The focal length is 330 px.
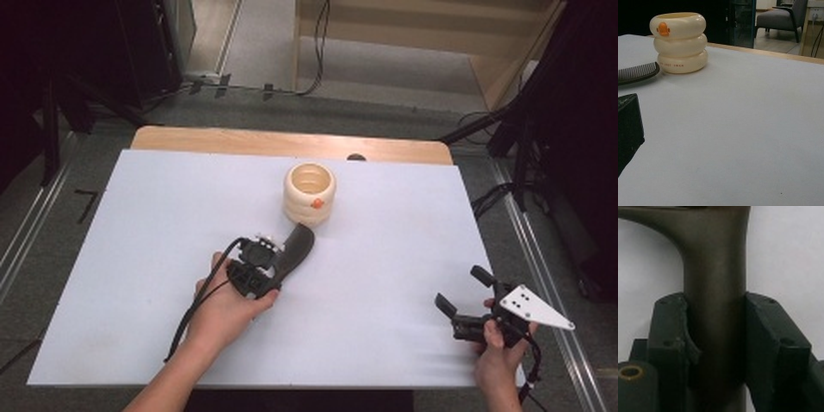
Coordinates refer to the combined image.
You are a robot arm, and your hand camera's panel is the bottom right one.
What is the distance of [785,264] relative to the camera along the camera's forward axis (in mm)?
123

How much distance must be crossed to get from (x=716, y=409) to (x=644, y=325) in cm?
3.9

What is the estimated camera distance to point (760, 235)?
121 mm

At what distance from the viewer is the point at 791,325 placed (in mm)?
81

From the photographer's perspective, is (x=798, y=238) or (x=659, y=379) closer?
(x=659, y=379)

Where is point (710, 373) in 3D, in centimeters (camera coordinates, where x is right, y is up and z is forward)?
(-0.3, -1.7, 8.6)

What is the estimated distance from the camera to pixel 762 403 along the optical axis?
8.1 cm

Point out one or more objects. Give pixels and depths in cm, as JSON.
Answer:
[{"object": "dark comb", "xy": [716, 232], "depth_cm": 8.7}]

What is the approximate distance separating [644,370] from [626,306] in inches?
1.78

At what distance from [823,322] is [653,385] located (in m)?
0.079

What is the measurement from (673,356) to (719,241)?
3.4cm

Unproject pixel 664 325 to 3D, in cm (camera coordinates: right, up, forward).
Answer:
(-1.3, -0.4, 7.7)

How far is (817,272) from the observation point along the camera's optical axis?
0.412 feet

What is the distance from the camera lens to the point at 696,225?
0.086 m

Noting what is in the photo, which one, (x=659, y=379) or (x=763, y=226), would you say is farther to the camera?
(x=763, y=226)

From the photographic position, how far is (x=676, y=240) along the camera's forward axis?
0.087m

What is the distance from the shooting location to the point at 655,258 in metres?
0.111
